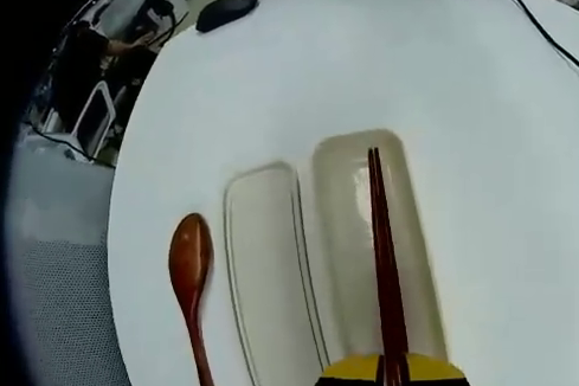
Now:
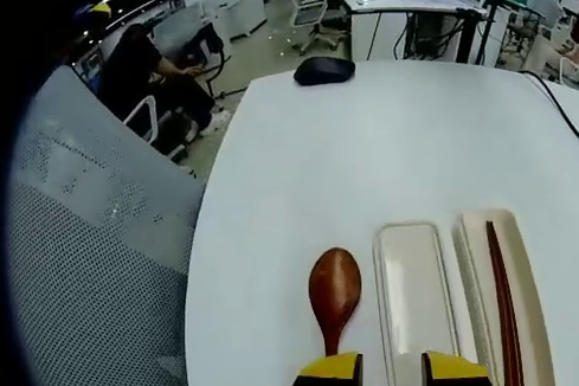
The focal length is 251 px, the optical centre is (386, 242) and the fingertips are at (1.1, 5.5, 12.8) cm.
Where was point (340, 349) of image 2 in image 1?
[202, 326]
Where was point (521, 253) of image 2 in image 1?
[407, 185]
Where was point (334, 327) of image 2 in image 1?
[189, 304]
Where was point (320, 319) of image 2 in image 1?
[179, 298]
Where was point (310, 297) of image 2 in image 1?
[171, 275]
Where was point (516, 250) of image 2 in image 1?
[403, 181]
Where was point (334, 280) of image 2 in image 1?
[187, 253]
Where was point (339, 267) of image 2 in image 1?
[191, 237]
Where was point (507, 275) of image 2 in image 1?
[388, 208]
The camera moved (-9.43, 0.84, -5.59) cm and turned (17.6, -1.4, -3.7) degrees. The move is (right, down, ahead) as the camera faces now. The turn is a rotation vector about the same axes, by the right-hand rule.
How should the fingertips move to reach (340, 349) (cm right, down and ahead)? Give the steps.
Same point in image 1: (202, 326)
Lens distortion: too large to triangulate
Estimated depth ≈ 16.8 cm
Right of the camera ≈ -3.4 cm
Down from the camera ≈ 7.7 cm
Offset = (right, down, depth) − fingertips = (-3.4, 7.7, 16.8) − (1.1, 5.5, 12.8) = (-4.5, 2.2, 4.0) cm
Is that point where the fingertips would close? no
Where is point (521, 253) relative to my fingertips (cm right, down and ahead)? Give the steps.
Same point in image 1: (407, 185)
Lens distortion: too large to triangulate
Estimated depth ≈ 18.6 cm
Right of the camera ≈ 11.1 cm
Down from the camera ≈ 0.9 cm
Offset = (right, down, depth) − fingertips = (11.1, 0.9, 18.6) − (1.1, 5.5, 12.8) = (10.0, -4.6, 5.8) cm
Is that point where the fingertips would close? no
